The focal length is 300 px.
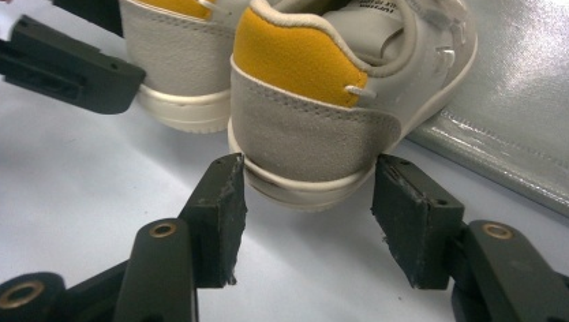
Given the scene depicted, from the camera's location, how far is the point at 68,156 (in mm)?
171

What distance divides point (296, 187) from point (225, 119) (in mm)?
58

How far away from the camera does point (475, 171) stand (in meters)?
0.143

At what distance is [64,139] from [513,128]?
0.823 feet

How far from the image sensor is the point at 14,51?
0.309 feet

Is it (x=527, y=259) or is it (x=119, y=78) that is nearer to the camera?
(x=527, y=259)

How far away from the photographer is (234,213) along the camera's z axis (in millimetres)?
78

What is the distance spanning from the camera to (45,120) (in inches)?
7.34

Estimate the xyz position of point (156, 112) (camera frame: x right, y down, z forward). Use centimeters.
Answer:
(-5.6, -2.1, 12.8)

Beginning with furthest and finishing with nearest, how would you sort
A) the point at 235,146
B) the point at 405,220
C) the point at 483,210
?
1. the point at 483,210
2. the point at 235,146
3. the point at 405,220

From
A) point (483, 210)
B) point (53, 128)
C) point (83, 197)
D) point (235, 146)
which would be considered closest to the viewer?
point (235, 146)

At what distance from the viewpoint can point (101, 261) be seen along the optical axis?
139mm

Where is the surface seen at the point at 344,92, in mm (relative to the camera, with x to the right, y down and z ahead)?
(15, -17, 74)

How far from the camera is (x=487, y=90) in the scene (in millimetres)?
163

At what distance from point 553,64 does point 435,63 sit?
131 mm

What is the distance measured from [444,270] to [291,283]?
71 mm

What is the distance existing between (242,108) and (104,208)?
0.112 m

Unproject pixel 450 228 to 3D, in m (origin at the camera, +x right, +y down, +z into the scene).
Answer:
(0.038, 0.016, 0.068)

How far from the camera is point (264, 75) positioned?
0.076 m

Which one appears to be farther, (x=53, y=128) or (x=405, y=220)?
(x=53, y=128)

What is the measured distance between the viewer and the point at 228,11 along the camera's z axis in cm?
10.5

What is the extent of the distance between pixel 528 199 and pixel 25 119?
28.6cm

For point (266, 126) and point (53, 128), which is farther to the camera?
point (53, 128)
